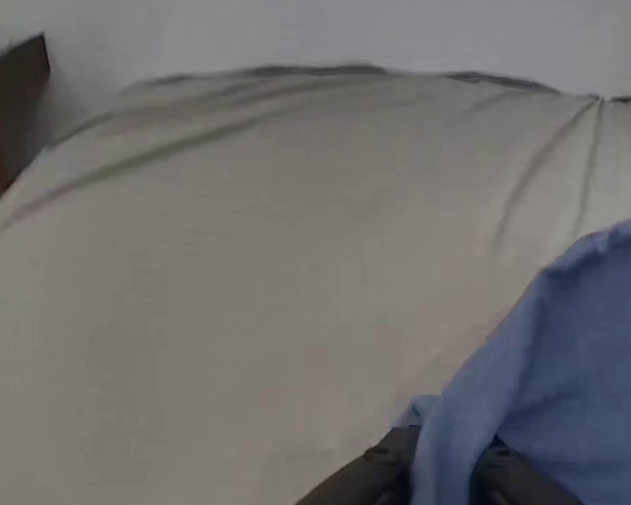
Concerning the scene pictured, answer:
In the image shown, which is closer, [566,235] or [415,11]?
[566,235]

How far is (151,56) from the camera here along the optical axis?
1.11m

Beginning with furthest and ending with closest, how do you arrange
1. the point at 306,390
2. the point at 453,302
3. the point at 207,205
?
the point at 207,205
the point at 453,302
the point at 306,390

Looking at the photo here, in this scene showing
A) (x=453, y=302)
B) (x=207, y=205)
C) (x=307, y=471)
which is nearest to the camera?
(x=307, y=471)

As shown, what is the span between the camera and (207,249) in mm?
536

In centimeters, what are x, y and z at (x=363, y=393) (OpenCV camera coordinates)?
(4.0, 13.1, 36.2)

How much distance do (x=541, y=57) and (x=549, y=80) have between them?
3.36 inches

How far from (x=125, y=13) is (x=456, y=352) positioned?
1.28 metres

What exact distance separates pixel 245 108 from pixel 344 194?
42.5 cm

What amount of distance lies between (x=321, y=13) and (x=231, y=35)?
0.869 feet

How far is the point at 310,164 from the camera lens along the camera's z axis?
26.86 inches

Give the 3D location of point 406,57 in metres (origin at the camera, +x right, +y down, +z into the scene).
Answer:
(0.232, -0.561, 1.055)

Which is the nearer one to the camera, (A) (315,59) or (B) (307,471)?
(B) (307,471)

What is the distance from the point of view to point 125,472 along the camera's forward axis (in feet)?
1.05

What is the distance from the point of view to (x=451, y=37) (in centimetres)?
99.4

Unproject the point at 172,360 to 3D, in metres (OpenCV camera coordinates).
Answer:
(-0.156, 0.110, 0.410)

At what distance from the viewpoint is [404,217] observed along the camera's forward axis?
553 millimetres

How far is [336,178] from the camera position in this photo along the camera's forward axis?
0.64 meters

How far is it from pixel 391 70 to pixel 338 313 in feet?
2.95

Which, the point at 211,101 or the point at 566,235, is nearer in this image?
the point at 566,235

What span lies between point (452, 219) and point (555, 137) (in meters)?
0.44

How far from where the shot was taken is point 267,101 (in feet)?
3.00

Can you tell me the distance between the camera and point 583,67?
3.182 ft
